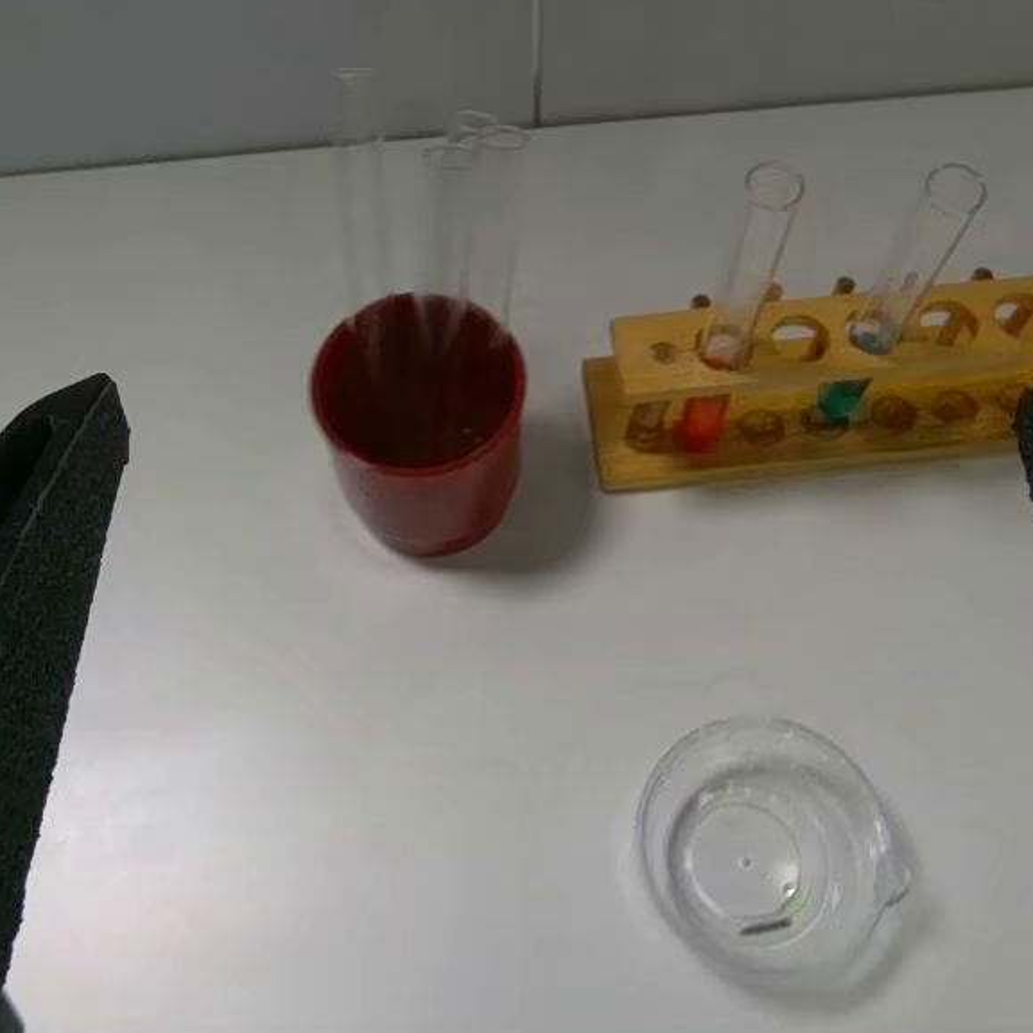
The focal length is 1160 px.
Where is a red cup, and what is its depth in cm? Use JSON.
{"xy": [416, 404], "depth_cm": 48.0}
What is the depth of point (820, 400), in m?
0.507
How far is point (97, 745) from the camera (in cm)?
47.3
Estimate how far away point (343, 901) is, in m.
0.440
